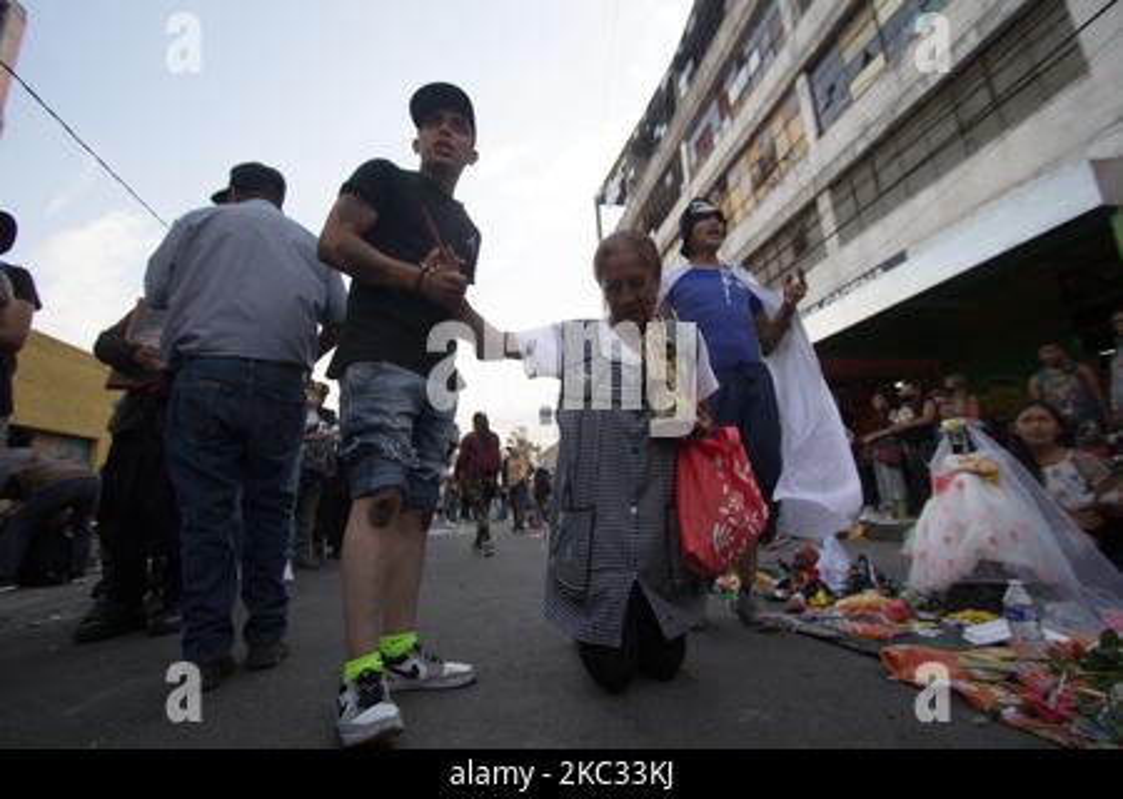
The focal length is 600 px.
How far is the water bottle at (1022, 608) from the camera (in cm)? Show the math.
Opposite edges: (1013, 579), (1030, 645)
Physical size ~ 26.0 cm
Apparent size = sqrt((1030 - 1013)**2 + (645 - 579)**2) = 68 px
Depth = focal length * physical size / apparent size = 600 * 26.0 / 68 = 229.4 cm
